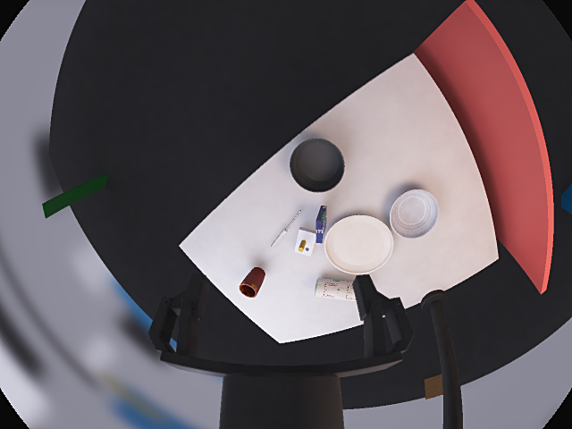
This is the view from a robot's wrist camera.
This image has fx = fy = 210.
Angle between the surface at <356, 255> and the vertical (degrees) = 90
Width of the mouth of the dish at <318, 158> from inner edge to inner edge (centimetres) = 10.6
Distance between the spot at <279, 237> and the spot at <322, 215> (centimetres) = 15.1
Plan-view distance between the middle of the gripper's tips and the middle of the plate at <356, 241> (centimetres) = 20.5
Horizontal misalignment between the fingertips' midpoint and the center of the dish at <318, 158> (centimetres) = 2.4
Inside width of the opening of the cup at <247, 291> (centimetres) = 4.6
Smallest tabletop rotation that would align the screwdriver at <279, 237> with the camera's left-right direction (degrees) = 58
